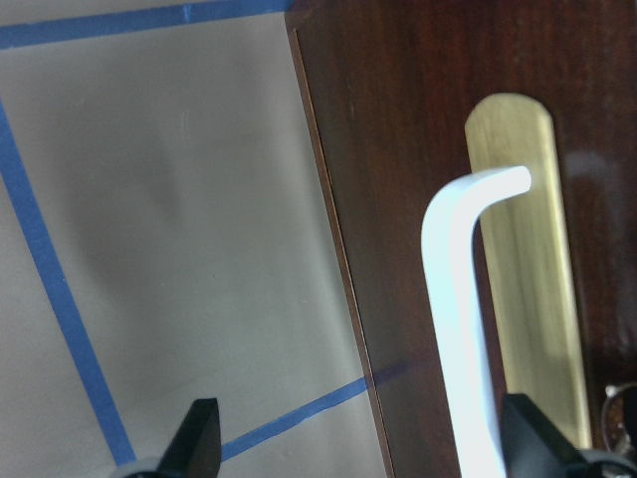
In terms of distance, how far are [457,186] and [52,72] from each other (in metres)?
0.201

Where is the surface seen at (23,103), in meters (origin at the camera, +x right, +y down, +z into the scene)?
(-0.140, -0.065, 0.216)

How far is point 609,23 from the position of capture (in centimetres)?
10.2

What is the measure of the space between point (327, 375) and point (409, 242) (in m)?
0.127

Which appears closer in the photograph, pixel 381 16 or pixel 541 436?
pixel 541 436

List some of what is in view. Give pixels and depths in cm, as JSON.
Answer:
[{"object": "white loop handle", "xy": [458, 330], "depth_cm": 12.6}]

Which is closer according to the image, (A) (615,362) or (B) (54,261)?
(A) (615,362)

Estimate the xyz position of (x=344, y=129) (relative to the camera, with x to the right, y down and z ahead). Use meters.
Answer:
(0.012, -0.056, 0.234)

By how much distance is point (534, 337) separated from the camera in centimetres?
14.2

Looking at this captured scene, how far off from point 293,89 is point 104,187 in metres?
0.117

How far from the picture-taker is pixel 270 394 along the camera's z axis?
279 mm

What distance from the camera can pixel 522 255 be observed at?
13.7cm

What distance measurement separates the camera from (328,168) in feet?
0.874

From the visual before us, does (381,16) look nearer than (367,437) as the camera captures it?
Yes

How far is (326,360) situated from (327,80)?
16.9 cm

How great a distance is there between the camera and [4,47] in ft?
0.692

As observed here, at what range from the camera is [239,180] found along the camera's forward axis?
10.26 inches

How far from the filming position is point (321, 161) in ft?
0.890
